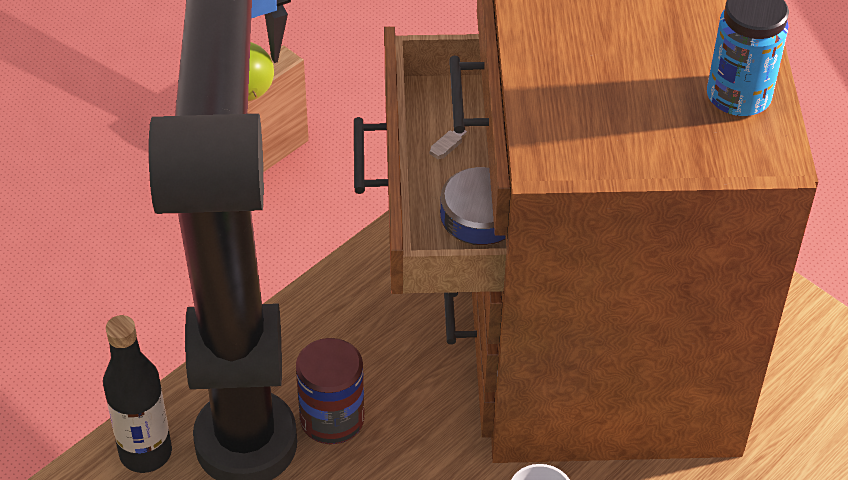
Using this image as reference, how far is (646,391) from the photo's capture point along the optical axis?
1.869 metres

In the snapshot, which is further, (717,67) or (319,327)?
(319,327)

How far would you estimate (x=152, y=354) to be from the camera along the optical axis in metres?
3.231

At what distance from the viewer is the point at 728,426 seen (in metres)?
1.926

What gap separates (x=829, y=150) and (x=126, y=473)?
2.053 metres

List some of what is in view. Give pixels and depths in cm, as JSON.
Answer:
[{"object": "can", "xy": [330, 390], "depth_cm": 189.7}, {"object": "jar", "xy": [747, 55], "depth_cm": 161.6}]

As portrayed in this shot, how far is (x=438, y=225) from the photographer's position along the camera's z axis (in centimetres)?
181.9

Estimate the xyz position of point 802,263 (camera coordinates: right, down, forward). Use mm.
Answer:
(735, 46, 3388)

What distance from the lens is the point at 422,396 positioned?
6.639 feet

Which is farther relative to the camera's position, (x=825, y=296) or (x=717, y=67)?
(x=825, y=296)

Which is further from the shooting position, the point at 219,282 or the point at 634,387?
the point at 634,387

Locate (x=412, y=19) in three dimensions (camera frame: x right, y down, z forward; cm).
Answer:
(-2.5, -48.3, 382.1)

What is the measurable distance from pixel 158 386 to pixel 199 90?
1.332 feet

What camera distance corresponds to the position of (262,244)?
3.404 m

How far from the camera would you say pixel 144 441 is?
1.906m

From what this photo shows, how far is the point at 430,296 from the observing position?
211.8cm

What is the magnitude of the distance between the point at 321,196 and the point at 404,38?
1583mm

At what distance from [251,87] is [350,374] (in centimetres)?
44.3
